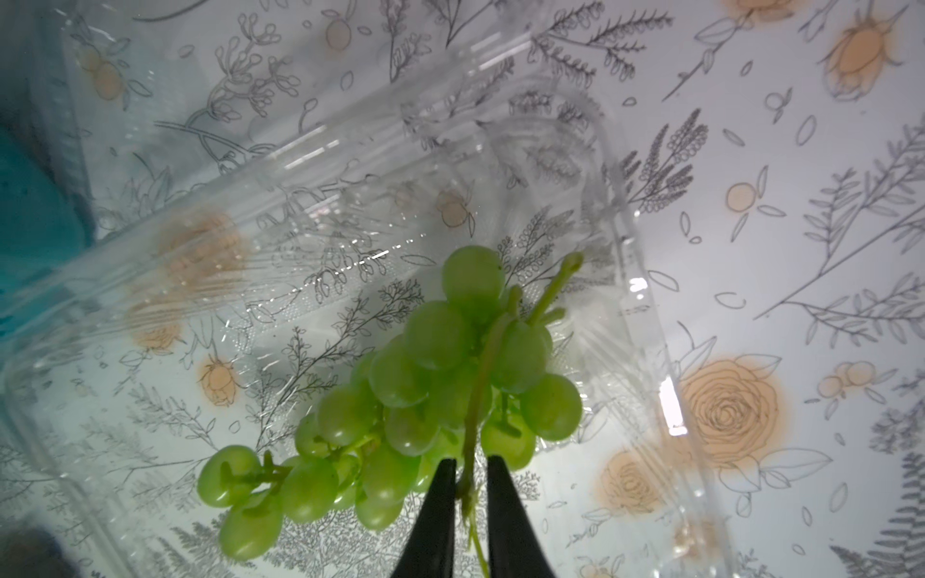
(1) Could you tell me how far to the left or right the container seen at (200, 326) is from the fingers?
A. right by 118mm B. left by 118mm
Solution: B.
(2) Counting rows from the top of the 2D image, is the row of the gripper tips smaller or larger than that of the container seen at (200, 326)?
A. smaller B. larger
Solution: B.
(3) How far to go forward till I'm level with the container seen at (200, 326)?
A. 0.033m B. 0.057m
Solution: B.
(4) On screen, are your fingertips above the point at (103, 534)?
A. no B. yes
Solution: B.
